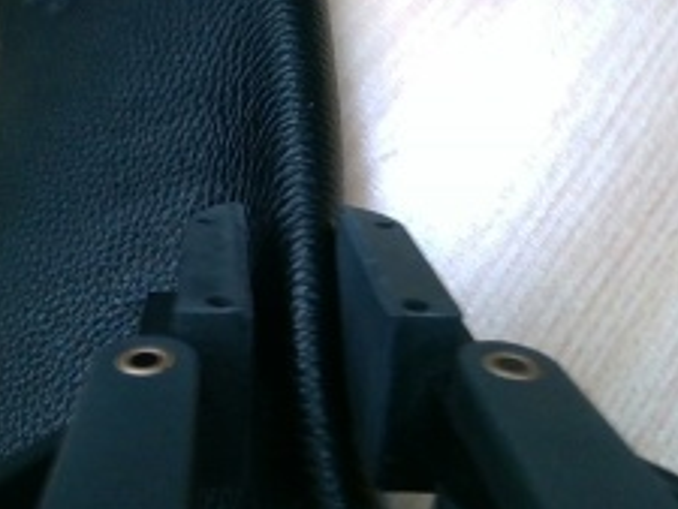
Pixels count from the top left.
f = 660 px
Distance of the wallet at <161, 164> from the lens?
129 mm.
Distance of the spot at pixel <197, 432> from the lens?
61 mm.
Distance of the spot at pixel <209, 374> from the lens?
75 mm.
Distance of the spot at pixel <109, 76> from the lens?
153 mm.
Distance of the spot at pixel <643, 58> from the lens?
139 mm.
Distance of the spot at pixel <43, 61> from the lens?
163 mm.
